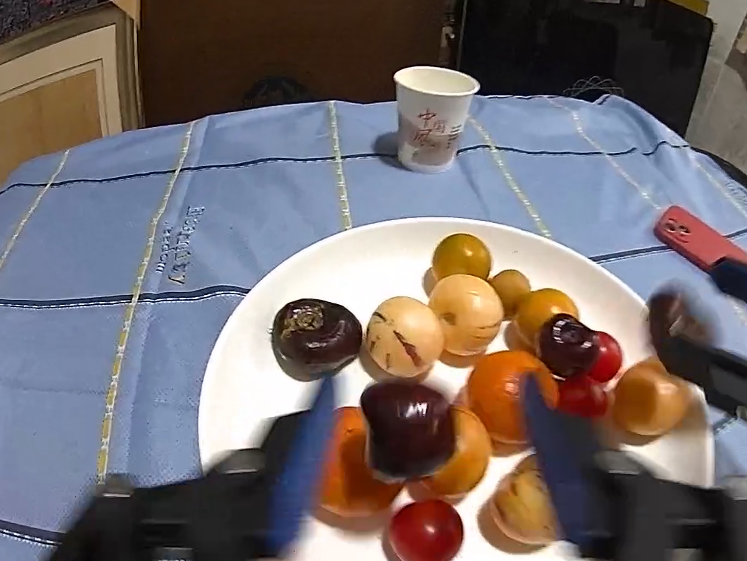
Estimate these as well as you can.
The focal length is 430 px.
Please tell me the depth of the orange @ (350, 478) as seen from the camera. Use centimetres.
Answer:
14.9 centimetres or so.
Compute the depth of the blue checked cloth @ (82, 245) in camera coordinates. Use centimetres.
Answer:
It's roughly 26.8 centimetres from the lens.
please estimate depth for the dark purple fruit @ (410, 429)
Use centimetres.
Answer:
I'd say 11.5 centimetres.
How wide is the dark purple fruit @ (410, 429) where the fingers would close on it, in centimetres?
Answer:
I'd say 2.7 centimetres.
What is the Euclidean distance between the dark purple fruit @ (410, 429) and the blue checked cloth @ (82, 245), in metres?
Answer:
Around 0.319 metres.
